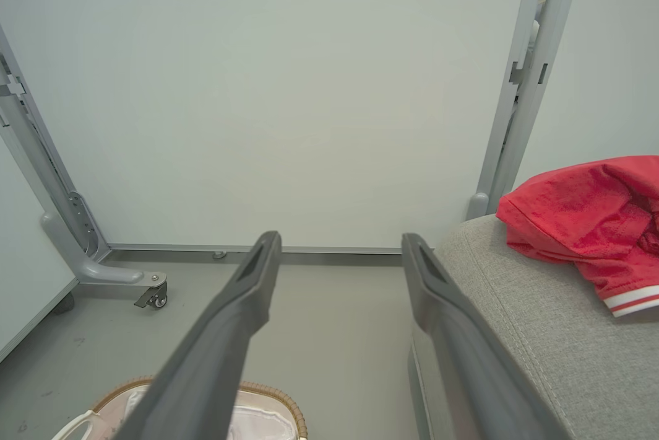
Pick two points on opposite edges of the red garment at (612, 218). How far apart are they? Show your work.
Real size ~ 12.8 cm
Opposite edges: (605, 160), (624, 314)
Apparent size = sqrt((624 - 605)**2 + (314 - 160)**2) = 155 px
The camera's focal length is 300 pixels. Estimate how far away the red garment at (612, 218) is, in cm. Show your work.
Depth = focal length * real size / apparent size = 300 * 12.8 / 155 = 24.8 cm
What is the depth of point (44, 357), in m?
0.615
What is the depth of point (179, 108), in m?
0.613
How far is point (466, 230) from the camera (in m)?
0.408
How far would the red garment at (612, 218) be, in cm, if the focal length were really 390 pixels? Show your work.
Depth = focal length * real size / apparent size = 390 * 12.8 / 155 = 32.2 cm
